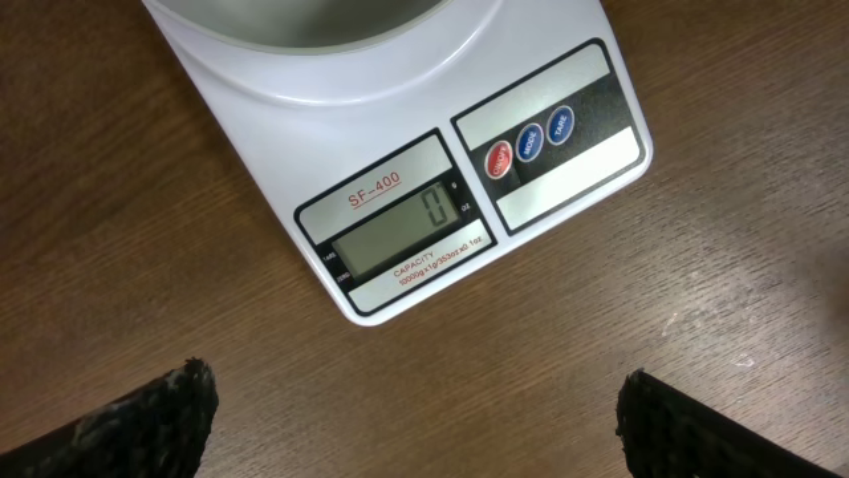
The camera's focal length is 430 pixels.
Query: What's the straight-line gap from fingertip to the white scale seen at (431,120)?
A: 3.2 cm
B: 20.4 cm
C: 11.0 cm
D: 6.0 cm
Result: C
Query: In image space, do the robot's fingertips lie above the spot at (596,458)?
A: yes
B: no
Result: A
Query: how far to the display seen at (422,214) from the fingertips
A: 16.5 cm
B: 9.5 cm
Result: B
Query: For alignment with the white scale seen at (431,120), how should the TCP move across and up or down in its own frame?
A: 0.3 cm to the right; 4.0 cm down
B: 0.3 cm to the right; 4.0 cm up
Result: B
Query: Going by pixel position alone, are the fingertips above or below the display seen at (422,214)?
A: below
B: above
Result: A
